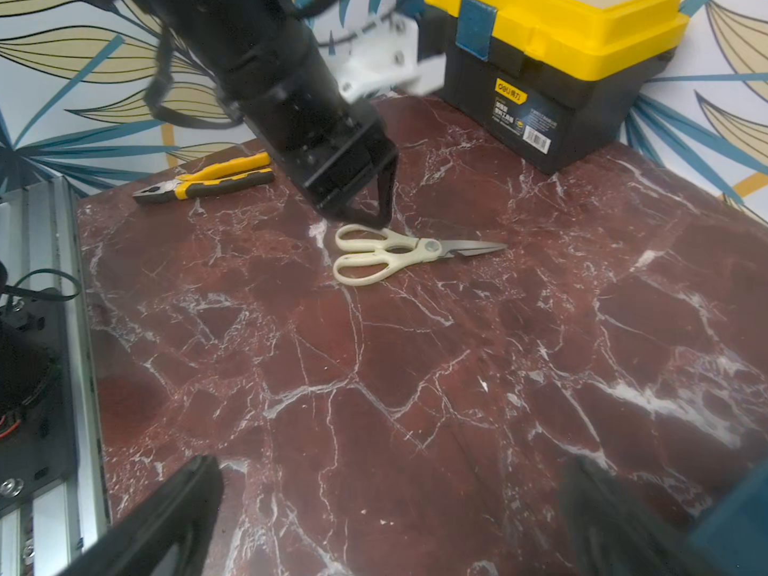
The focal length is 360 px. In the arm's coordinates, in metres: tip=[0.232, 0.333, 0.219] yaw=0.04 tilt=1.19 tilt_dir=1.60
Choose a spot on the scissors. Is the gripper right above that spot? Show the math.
Scissors: at (416, 249)
Spot straight below the gripper: (385, 557)
Gap right in the image ≈ 0.031 m
Gap up in the image ≈ 0.256 m
Image right, in the arm's axes = (cos(yaw), sin(yaw)) = (cos(0.04), sin(0.04)) = (0.999, 0.040)
Image up, in the arm's axes = (-sin(yaw), cos(yaw)) = (-0.040, 0.999)
Move = gap right · image right + gap up · image up = 0.031 · (0.999, 0.040) + 0.256 · (-0.040, 0.999) = (0.021, 0.257) m
Target = tip + move = (0.232, 0.333) + (0.021, 0.257) = (0.253, 0.590) m
Length of the move = √(0.021² + 0.257²) = 0.258 m
Lined up (within 0.02 m)? 0.258 ≥ 0.02, so no
